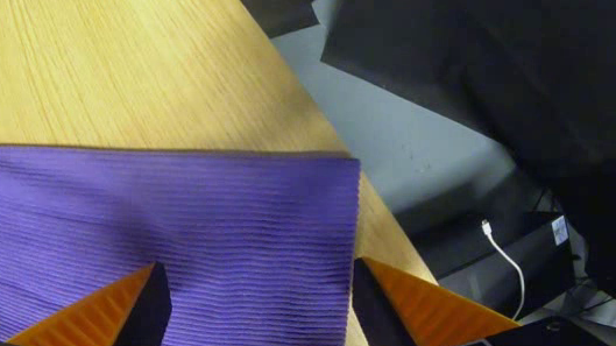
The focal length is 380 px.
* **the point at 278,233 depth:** 15cm
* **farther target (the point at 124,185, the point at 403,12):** the point at 403,12
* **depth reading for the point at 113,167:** 15cm
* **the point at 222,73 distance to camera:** 16cm
